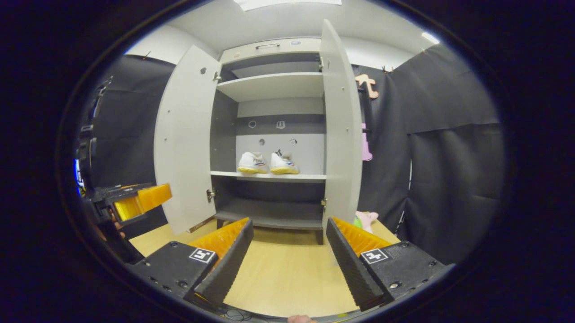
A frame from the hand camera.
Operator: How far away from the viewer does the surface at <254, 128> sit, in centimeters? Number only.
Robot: 75.2
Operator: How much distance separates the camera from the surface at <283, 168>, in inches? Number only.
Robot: 18.4
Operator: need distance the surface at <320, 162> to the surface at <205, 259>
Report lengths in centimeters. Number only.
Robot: 70.3
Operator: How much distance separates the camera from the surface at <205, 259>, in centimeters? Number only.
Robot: 5.7
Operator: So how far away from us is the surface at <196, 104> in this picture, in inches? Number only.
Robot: 15.7
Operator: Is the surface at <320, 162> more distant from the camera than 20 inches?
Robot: Yes.
